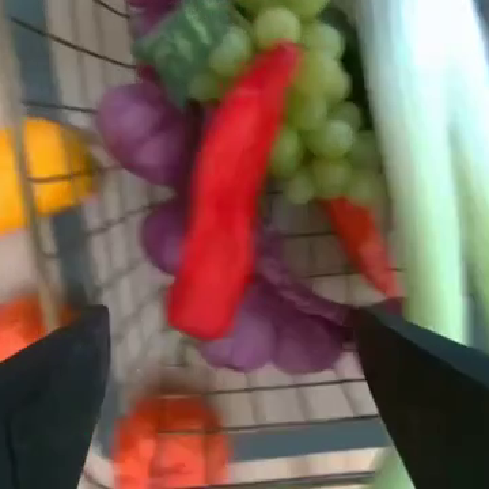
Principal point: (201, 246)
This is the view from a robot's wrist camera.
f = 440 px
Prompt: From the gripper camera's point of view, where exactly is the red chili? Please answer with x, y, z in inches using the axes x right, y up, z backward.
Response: (0.5, 1.0, -6.7)

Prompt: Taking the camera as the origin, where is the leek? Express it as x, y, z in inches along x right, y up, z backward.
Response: (3.6, 1.1, -7.0)

